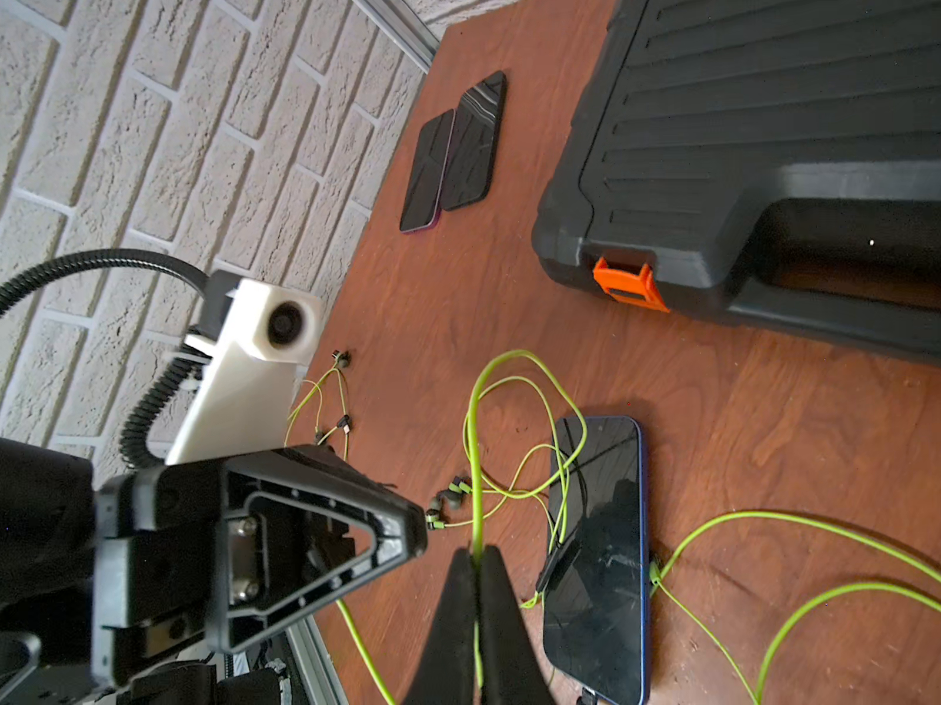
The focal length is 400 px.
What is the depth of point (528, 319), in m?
0.334
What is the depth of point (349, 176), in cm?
62.2
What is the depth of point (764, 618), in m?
0.194
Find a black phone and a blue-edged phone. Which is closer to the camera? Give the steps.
Black phone: at (481, 104), depth: about 44.3 cm
Blue-edged phone: at (594, 600), depth: about 23.6 cm
Compare the depths: 23.6 < 44.3
Answer: blue-edged phone
